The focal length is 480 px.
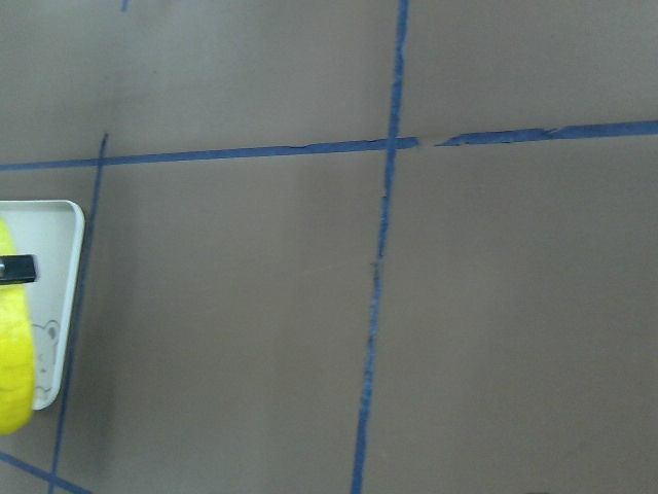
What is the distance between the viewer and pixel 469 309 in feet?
1.25

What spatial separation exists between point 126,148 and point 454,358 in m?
0.47

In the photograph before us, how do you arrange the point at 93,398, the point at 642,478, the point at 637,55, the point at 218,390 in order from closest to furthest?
the point at 642,478
the point at 637,55
the point at 218,390
the point at 93,398

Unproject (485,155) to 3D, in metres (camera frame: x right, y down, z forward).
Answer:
(0.127, -0.073, 0.388)

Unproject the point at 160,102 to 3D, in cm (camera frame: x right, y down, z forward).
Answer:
(-20.5, -17.3, 57.6)

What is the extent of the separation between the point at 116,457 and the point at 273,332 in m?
0.26

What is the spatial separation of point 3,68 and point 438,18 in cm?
71.5

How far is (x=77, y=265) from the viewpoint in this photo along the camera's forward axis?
1.995 ft

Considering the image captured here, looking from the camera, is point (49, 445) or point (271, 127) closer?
point (271, 127)

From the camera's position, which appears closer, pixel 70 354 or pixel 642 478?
pixel 642 478

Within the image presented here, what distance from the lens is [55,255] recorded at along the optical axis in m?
0.63

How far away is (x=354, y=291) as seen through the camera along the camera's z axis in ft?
1.40

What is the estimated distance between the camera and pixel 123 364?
55.0cm

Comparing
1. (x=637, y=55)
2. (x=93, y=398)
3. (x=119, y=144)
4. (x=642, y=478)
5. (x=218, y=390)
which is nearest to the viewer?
(x=642, y=478)

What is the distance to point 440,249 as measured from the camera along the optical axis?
396mm

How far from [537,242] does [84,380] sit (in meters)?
0.53

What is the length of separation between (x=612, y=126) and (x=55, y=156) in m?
0.67

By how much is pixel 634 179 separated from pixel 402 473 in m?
0.29

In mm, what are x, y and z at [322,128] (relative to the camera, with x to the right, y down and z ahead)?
(-8, -114, 464)

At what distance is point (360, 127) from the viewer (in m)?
0.45

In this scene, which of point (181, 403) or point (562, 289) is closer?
point (562, 289)

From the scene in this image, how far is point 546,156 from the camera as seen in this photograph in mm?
367

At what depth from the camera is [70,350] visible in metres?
0.60
